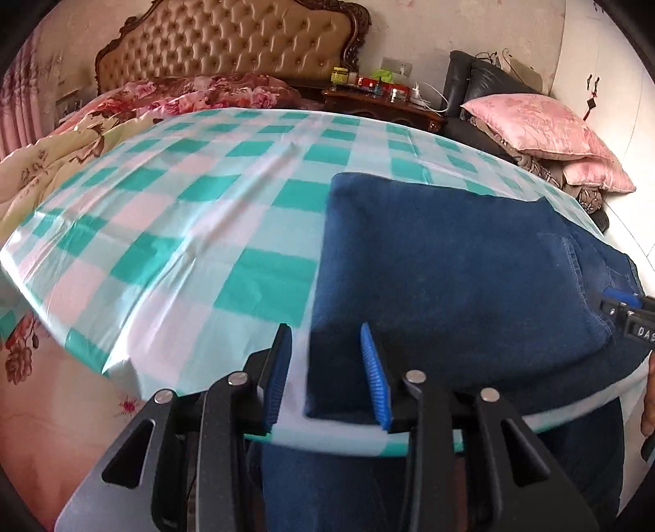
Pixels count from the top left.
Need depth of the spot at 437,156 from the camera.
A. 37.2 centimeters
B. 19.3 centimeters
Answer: A. 37.2 centimeters
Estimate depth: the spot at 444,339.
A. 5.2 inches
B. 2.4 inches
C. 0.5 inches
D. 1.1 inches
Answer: A. 5.2 inches
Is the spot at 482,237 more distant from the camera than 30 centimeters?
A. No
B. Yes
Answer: A. No
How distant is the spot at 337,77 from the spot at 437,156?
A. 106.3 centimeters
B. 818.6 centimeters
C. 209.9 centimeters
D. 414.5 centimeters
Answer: A. 106.3 centimeters
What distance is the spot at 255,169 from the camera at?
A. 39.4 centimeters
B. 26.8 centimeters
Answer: B. 26.8 centimeters
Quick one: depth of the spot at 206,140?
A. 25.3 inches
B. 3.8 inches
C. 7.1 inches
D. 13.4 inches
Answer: D. 13.4 inches
